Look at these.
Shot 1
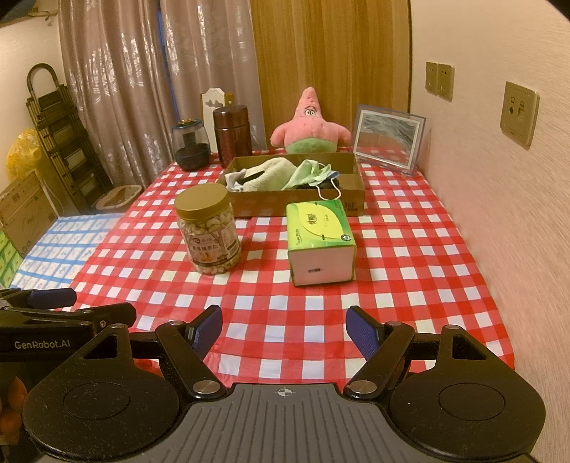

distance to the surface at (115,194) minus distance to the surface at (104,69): 610 mm
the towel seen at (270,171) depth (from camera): 569 mm
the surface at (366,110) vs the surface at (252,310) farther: The surface at (366,110)
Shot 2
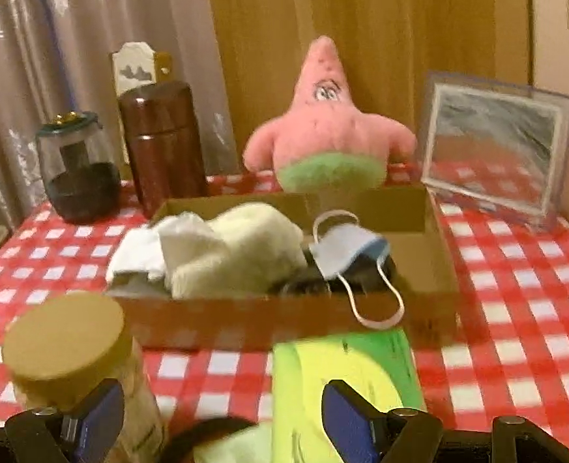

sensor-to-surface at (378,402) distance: 283 mm
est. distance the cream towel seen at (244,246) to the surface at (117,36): 1387 mm
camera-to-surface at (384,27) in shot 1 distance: 578 mm
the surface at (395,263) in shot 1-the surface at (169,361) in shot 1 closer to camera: The surface at (169,361) in shot 1
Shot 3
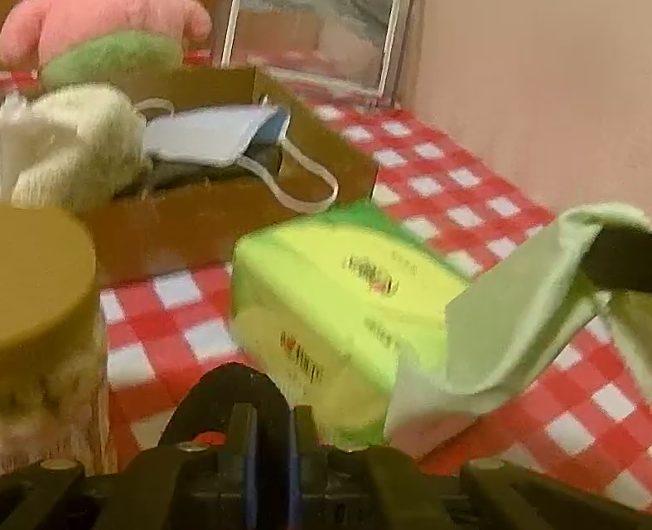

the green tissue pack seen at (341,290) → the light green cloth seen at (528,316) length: 133 mm
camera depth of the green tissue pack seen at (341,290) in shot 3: 298 mm
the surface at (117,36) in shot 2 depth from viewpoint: 1535 mm
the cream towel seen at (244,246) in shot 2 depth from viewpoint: 462 mm
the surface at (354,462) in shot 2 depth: 103 mm
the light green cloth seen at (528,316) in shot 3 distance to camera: 175 mm
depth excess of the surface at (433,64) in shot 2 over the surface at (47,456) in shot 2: 639 mm
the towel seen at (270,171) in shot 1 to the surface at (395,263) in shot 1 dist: 325 mm
